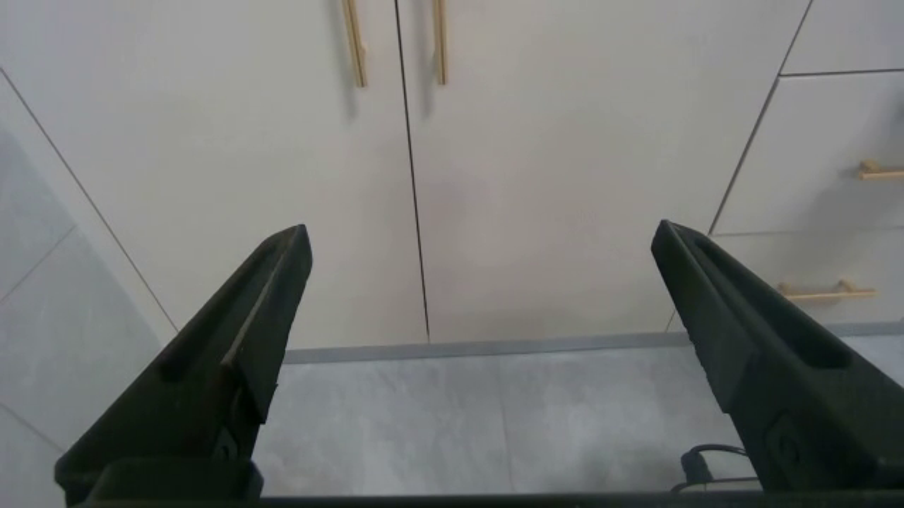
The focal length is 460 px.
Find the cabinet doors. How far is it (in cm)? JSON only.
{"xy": [565, 170], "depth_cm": 58.0}
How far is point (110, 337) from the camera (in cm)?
66.2
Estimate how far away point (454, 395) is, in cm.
84.0
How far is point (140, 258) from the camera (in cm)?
67.0
